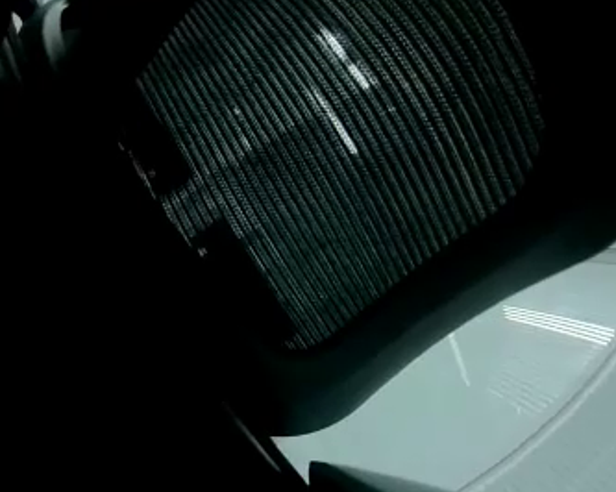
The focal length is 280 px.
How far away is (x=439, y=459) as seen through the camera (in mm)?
595

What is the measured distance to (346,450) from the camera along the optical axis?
772 millimetres

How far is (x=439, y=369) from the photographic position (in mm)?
979

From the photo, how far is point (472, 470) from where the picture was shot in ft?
1.696

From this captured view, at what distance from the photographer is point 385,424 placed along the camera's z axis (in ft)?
2.687

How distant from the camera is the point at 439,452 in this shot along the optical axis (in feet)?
2.031

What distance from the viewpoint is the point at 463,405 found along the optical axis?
0.746 m

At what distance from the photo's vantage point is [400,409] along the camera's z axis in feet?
2.819

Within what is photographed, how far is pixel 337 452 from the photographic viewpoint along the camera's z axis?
781 mm
